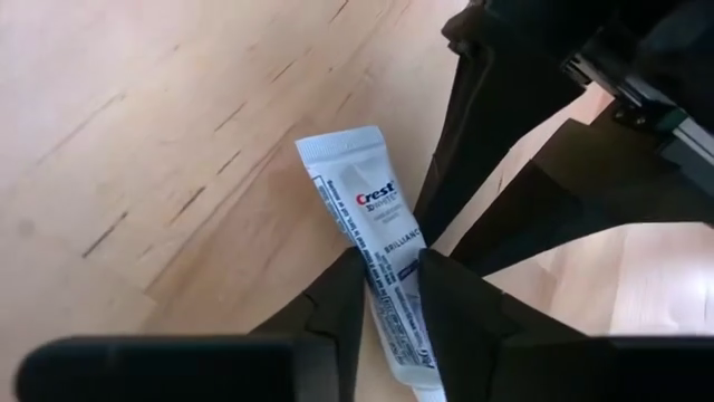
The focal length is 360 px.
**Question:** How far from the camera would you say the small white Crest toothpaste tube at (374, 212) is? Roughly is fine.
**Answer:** 4 in

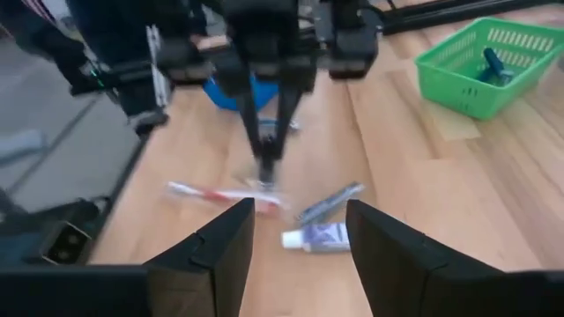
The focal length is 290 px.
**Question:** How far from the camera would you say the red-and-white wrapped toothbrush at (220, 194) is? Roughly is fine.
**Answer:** 14 in

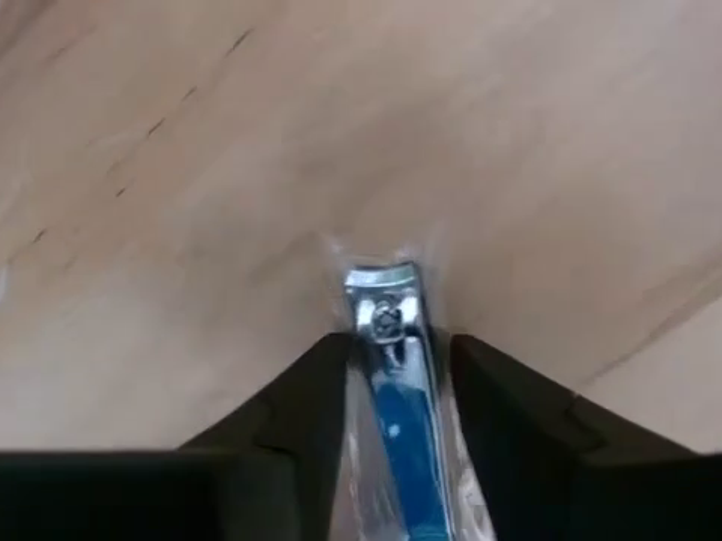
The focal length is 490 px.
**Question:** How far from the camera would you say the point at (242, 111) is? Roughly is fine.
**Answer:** 3 in

